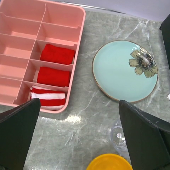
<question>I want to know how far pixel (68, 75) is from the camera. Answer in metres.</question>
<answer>0.352</answer>
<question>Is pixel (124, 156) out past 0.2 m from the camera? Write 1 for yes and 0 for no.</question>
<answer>1</answer>
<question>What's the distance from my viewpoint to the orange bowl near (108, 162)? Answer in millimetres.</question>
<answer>313</answer>
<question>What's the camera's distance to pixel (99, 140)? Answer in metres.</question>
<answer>0.361</answer>
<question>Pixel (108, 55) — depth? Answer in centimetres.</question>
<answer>43.0</answer>
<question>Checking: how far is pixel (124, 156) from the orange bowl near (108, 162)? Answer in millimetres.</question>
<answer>63</answer>
